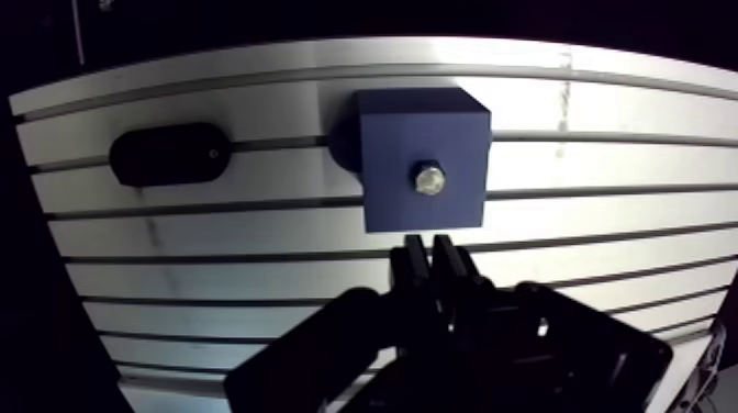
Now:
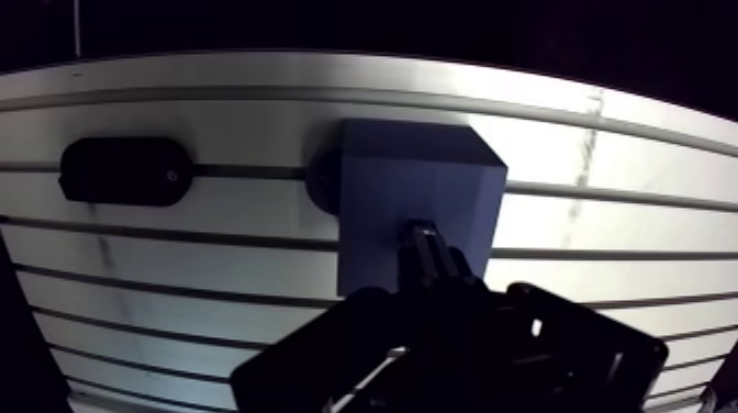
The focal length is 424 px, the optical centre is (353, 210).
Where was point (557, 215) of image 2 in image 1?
[545, 157]
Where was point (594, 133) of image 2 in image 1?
[568, 84]
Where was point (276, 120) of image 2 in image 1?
[299, 98]
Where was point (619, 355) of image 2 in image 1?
on the gripper
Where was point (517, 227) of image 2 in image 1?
[509, 170]
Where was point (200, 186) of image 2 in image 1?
[238, 160]
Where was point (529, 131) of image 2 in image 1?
[511, 87]
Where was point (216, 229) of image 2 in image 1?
[254, 197]
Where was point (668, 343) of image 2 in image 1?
[668, 274]
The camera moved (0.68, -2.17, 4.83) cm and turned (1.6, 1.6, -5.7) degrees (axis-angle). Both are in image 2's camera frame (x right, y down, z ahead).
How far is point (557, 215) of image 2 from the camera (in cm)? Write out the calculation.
Match in image 1: (545, 157)
Lens distortion: too large to triangulate
Depth by eye ≈ 26.6 cm
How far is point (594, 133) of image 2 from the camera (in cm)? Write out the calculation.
Match in image 1: (568, 84)
Lens distortion: too large to triangulate
Depth by eye ≈ 23.9 cm
